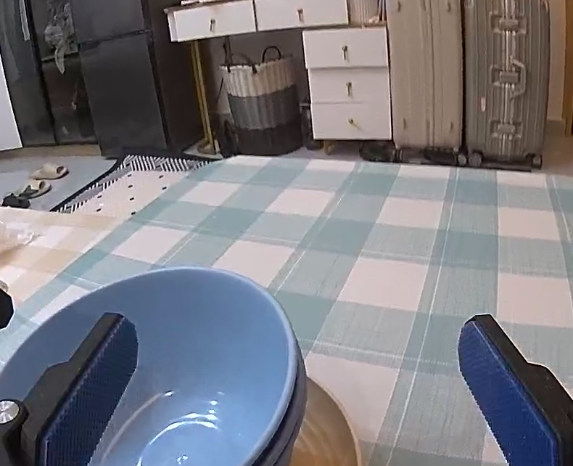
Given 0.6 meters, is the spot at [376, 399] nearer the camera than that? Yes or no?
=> Yes
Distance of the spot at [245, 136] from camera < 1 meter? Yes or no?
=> No
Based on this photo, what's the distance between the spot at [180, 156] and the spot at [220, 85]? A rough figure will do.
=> 0.5 meters
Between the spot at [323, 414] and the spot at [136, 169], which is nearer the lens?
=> The spot at [323, 414]
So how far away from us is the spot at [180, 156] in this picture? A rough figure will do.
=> 2.5 meters
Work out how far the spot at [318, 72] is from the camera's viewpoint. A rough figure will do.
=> 2.0 meters
